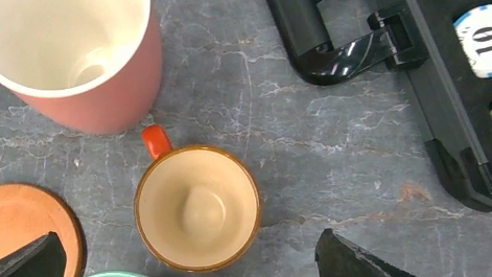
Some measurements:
(1) A vertical partition drawn in the image halfway between the brown cup at pixel 197,199 and the pink cup at pixel 62,23 splits the picture in two. Which part holds the brown cup at pixel 197,199: left or right?
Solution: right
(2) Would the pink cup at pixel 62,23 have a bigger row number than the brown cup at pixel 197,199 in an image array where row 0 is the top?
Solution: no
(3) Going sideways from the right border of the picture to the pink cup at pixel 62,23, would the path cross the brown cup at pixel 197,199's horizontal position?
Solution: yes
(4) Sliding a ruler held flat across the picture from its top edge downward, which of the pink cup at pixel 62,23 or the brown cup at pixel 197,199 does the ruler reach first?
Solution: the pink cup
